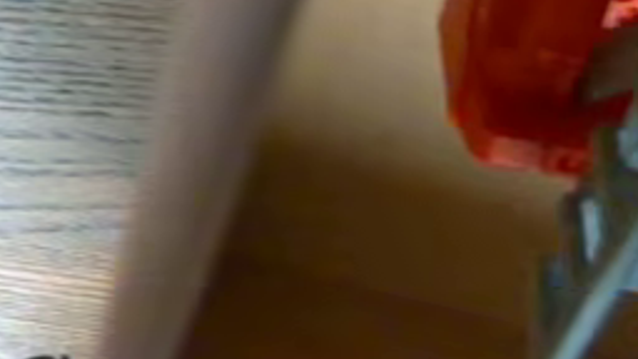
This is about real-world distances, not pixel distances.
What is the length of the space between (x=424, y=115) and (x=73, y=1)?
6.4 cm

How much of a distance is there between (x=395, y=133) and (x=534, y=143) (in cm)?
6.5

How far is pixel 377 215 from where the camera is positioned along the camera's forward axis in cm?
16.2

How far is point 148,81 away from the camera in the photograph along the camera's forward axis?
0.475 ft

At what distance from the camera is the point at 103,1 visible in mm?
135

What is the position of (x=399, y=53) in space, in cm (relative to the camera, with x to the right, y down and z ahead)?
(1.4, -2.2, 13.6)

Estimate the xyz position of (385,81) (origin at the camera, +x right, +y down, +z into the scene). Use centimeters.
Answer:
(1.2, -1.7, 14.0)

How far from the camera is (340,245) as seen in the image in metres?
0.17

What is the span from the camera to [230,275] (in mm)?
176

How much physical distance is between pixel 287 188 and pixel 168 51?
1.44 inches

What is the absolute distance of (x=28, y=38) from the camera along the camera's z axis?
0.14 meters

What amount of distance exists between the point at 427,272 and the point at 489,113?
9.1cm

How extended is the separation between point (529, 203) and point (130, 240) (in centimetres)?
8.2

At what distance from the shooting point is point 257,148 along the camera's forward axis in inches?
6.04

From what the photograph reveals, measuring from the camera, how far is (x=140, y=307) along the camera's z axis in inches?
7.39

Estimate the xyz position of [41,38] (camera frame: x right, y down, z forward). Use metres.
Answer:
(-0.048, -0.025, 0.141)

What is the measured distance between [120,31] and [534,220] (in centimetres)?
8.6

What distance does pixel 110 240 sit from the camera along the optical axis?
0.569 ft
